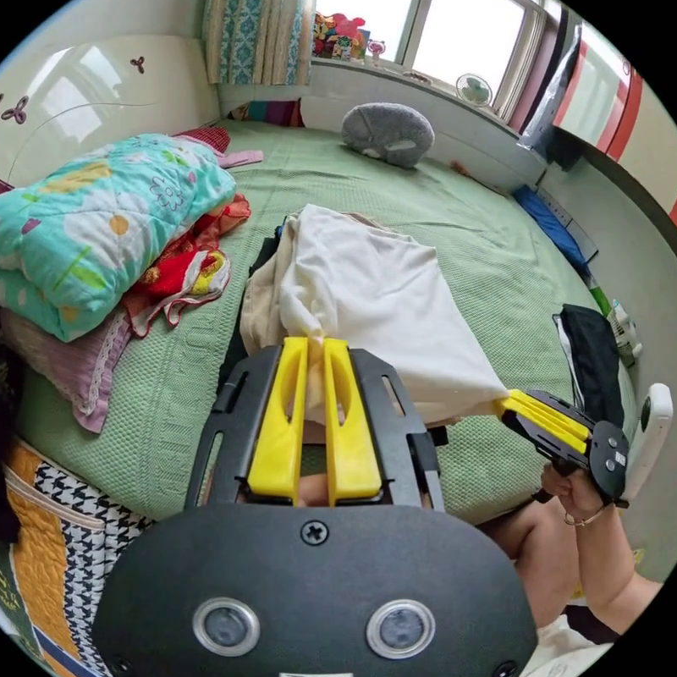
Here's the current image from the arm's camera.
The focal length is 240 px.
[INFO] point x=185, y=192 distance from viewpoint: 325 mm.
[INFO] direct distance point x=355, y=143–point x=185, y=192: 1022 mm.
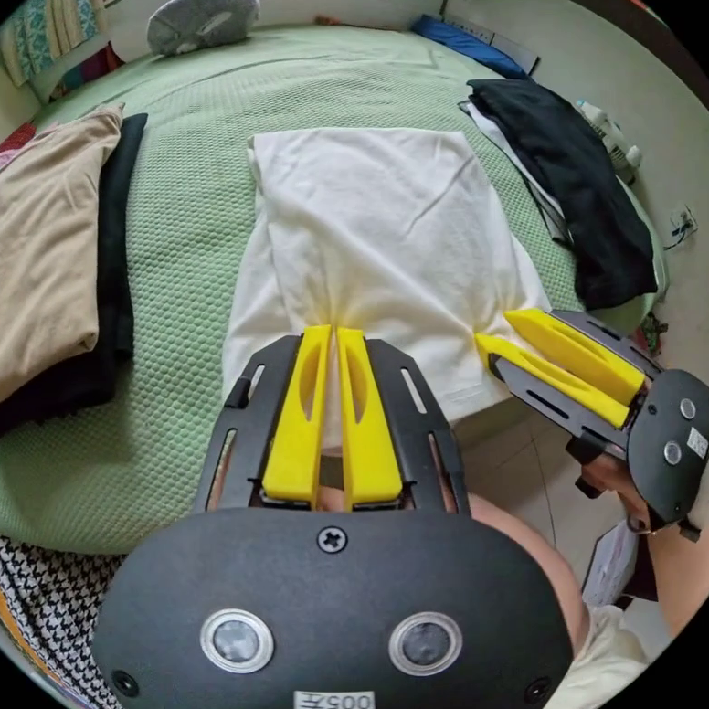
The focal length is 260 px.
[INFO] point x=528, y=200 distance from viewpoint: 278 mm.
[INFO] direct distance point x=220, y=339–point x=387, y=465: 172 mm.
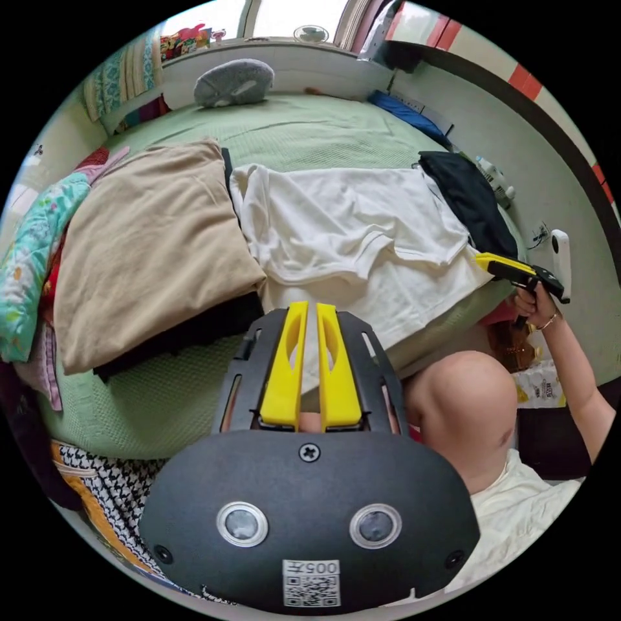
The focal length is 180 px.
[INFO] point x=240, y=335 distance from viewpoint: 237 mm.
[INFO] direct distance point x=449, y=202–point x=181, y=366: 686 mm.
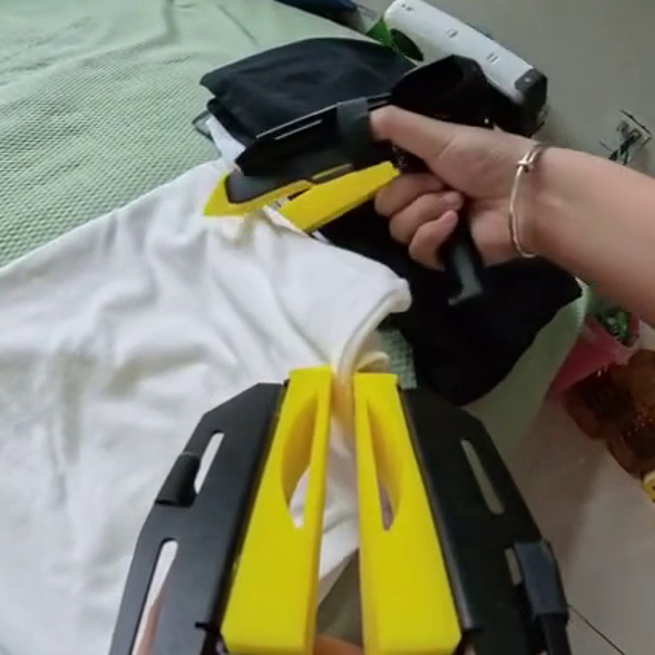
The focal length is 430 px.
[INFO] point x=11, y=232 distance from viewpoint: 322 mm.
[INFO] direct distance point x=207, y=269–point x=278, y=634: 292 mm.
